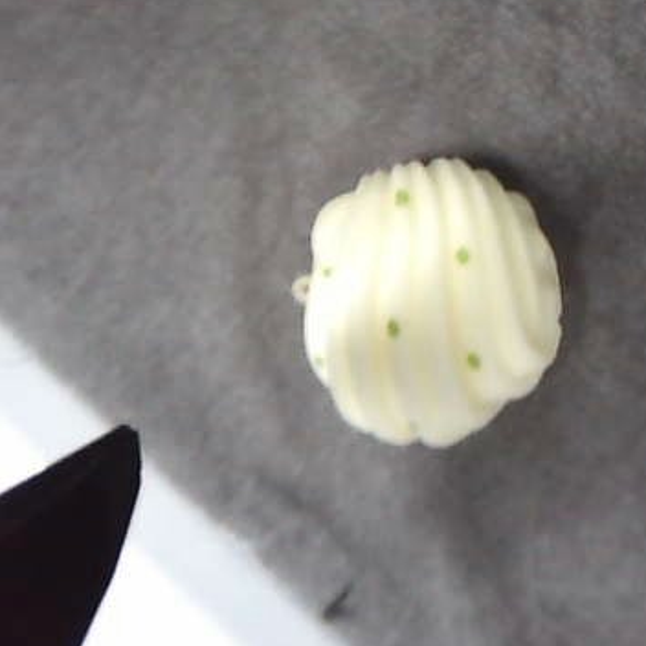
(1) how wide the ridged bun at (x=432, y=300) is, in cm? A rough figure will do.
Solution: 5
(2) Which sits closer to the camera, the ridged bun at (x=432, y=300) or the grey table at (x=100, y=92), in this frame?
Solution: ridged bun
